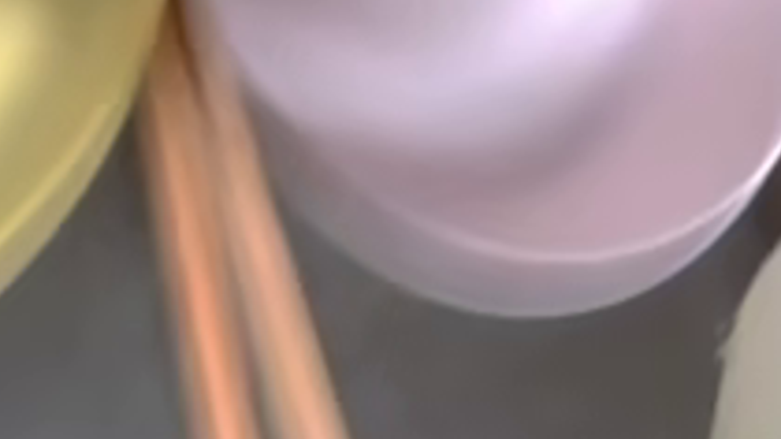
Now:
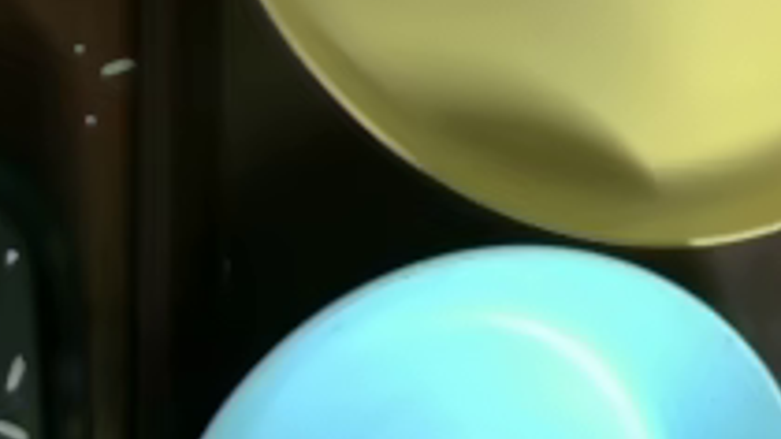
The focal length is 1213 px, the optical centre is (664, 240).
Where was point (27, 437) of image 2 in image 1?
out of view
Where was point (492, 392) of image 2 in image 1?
out of view
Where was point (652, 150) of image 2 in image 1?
out of view
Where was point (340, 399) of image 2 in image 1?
out of view
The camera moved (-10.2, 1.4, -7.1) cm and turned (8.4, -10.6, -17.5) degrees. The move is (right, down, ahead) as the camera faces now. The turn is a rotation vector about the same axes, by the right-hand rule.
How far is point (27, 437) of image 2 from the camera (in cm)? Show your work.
In image 1: out of view, so can't triangulate
Depth by eye ≈ 21.9 cm
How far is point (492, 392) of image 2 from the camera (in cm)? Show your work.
In image 1: out of view, so can't triangulate
Depth by eye ≈ 24.8 cm
